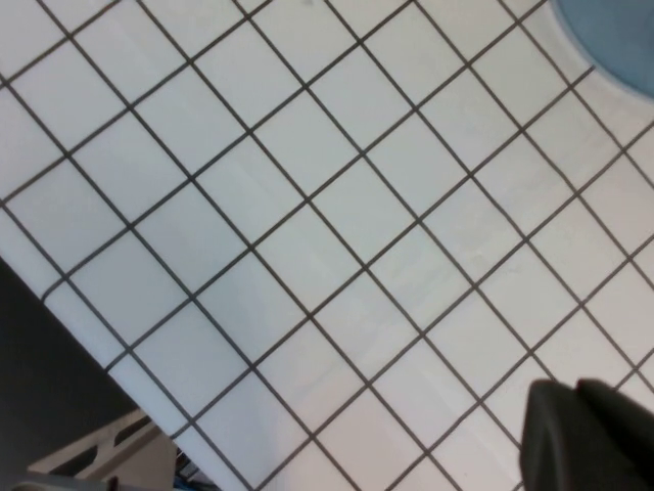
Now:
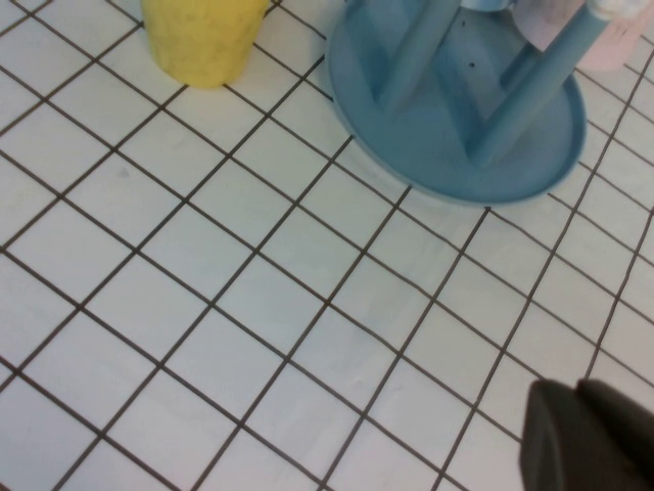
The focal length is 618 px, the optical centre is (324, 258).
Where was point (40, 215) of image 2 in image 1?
[225, 30]
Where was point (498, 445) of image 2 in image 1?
[592, 342]
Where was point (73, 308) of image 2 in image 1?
[242, 129]
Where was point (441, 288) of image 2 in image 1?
[589, 185]
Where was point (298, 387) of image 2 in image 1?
[423, 247]
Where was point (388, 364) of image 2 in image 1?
[512, 246]
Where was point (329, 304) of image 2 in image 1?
[472, 176]
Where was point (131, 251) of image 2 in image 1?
[300, 84]
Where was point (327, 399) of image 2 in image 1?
[446, 264]
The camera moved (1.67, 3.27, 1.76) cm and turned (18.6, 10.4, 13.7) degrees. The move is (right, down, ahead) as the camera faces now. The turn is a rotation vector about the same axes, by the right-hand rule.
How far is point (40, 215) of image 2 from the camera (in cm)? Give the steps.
Same point in image 1: (225, 30)
Lens distortion: small
Corrected for the turn = (225, 30) rotated by (-18.6, -10.4, -13.7) degrees = (86, 276)
Parallax in y = 276 - 215 = 61 px
Pixels from centre = 276 - 258 = 18 px
Depth = (focal length * move down - pixels from centre * move ahead) / parallax = (618 * 3.27 - 18 * 1.76) / 61 = (2020.86 - 31.68) / 61 = 1989.18 / 61 = 32.6 cm
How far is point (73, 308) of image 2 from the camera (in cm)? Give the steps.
Same point in image 1: (242, 129)
Lens distortion: small
Corrected for the turn = (242, 129) rotated by (-18.6, -10.4, -13.7) degrees = (120, 367)
Parallax in y = 367 - 308 = 59 px
Pixels from centre = 367 - 258 = 109 px
Depth = (focal length * move down - pixels from centre * move ahead) / parallax = (618 * 3.27 - 109 * 1.76) / 59 = (2020.86 - 191.84) / 59 = 1829.02 / 59 = 31.0 cm
